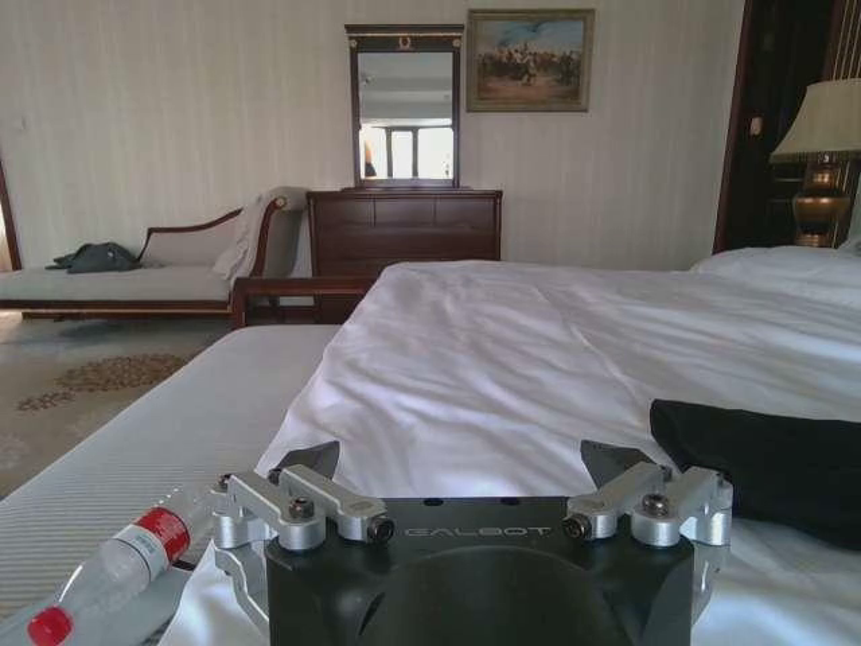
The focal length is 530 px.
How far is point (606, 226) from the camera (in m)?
3.67
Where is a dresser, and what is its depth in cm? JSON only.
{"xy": [366, 229], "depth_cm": 319.7}
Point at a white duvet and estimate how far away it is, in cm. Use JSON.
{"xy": [467, 376], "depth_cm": 69.8}
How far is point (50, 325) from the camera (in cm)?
355.1
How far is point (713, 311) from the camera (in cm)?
103.3
